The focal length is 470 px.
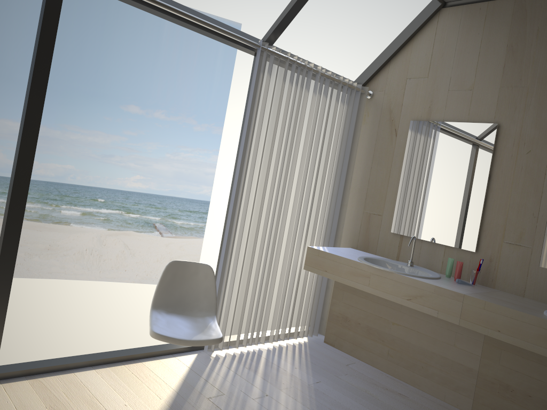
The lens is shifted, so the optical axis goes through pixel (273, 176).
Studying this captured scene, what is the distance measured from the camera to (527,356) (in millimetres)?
2740

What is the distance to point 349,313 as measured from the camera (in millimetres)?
3657

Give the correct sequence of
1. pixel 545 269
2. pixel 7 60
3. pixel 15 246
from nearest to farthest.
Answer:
pixel 15 246
pixel 545 269
pixel 7 60

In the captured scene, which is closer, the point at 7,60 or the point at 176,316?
the point at 176,316

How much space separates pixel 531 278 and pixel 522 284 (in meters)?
0.06

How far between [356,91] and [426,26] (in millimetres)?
717

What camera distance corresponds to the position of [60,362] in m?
2.58

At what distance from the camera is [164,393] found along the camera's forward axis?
2.52 m

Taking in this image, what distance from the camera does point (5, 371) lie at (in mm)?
2371

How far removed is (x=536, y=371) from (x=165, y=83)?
39.1 ft

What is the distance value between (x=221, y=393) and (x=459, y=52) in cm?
279

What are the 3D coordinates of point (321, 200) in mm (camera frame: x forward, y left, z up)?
(3653, -369, -184)

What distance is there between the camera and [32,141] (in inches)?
92.0

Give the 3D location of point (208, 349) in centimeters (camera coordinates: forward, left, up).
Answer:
(311, 43, -114)

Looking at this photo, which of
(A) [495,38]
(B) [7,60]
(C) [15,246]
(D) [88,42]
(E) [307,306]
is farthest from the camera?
(D) [88,42]

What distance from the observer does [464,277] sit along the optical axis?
319 centimetres

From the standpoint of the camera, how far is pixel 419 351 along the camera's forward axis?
3215mm

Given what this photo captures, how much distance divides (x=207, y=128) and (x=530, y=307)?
11.8 metres

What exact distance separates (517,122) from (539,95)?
8.1 inches

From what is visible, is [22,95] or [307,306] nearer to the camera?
[307,306]

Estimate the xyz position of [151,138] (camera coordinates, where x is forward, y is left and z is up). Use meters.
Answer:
(13.05, 3.37, 1.05)

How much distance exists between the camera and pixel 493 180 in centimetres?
314
